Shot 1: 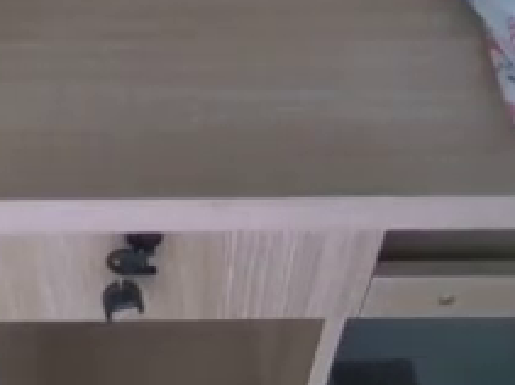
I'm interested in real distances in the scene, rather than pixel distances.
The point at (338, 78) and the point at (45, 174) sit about 19.5 cm from each other.
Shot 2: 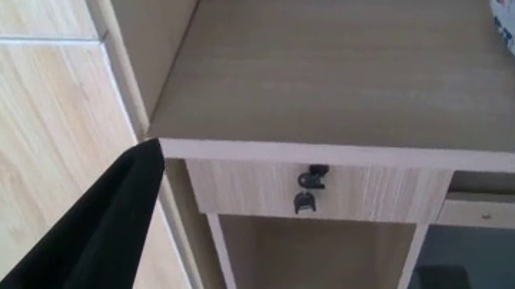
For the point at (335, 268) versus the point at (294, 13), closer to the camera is the point at (294, 13).
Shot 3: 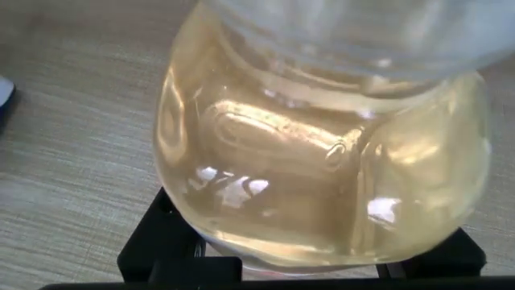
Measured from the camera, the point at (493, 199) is 20.0 cm away.
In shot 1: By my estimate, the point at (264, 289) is 53.4 cm from the camera.
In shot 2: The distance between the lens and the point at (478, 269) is 110.3 cm.
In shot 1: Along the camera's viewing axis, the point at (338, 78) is 51.1 cm out.
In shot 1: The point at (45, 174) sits 43.7 cm from the camera.
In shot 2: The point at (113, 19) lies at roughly 41.2 cm from the camera.
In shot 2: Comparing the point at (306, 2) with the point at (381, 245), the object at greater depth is the point at (381, 245).
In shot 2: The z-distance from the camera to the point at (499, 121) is 47.1 cm.
